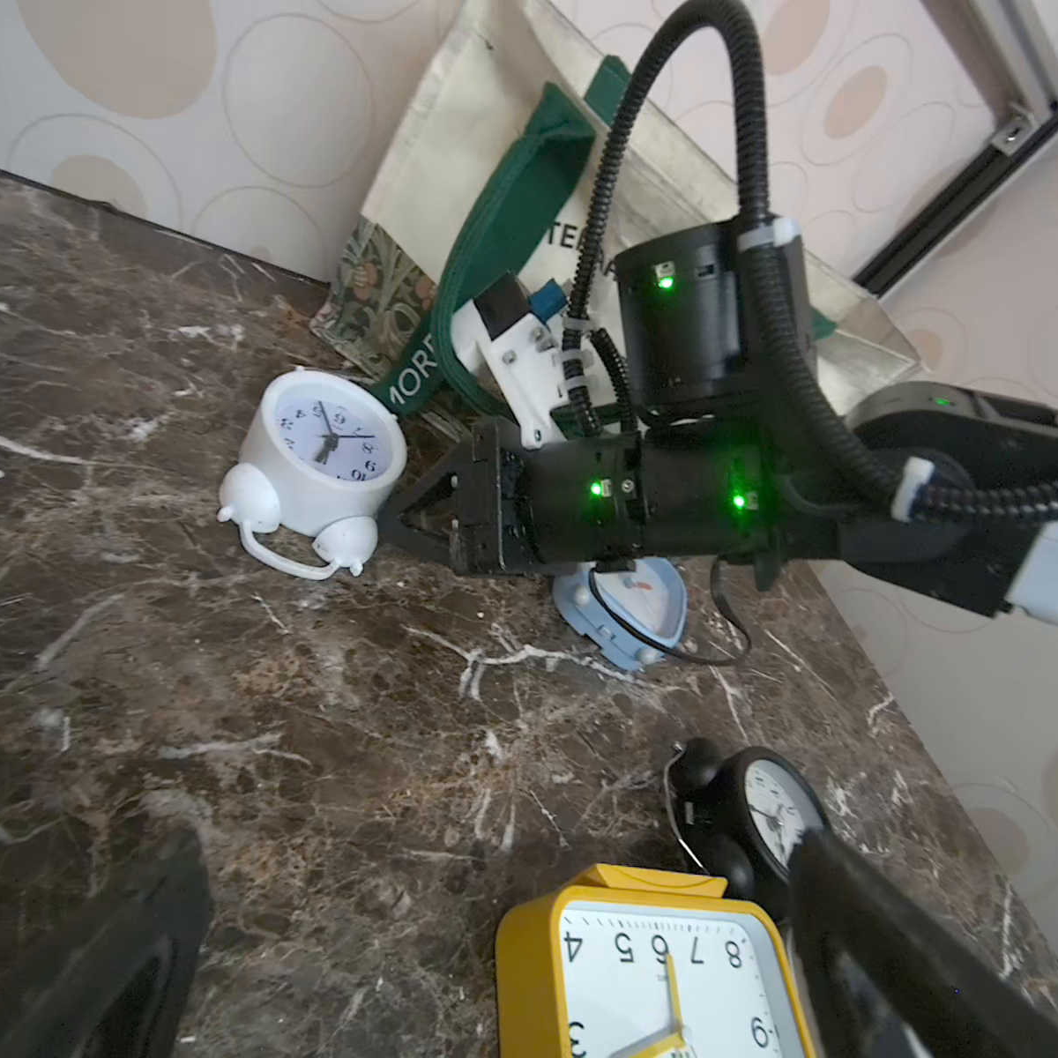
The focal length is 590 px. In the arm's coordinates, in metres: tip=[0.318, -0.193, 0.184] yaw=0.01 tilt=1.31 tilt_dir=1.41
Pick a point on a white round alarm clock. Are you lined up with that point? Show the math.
White round alarm clock: at (320, 468)
Going straight down, the gripper lands at: (223, 1025)
Error right in the picture ≈ -0.028 m (as if seen from straight overhead; perspective puts the point's pixel right of the landing spot)
Error up in the picture ≈ 0.226 m
Picture right, in the arm's axes = (cos(yaw), sin(yaw)) = (cos(0.01), sin(0.01)) = (1.000, 0.010)
Picture up, in the arm's axes = (-sin(yaw), cos(yaw)) = (-0.010, 1.000)
Move = error right · picture right + error up · picture up = -0.028 · (1.000, 0.010) + 0.226 · (-0.010, 1.000) = (-0.030, 0.226) m
Target = tip + move = (0.318, -0.193) + (-0.030, 0.226) = (0.288, 0.033) m
Length of the move = √((-0.030)² + 0.226²) = 0.228 m
Lined up (within 0.02 m)? 0.228 ≥ 0.02, so no
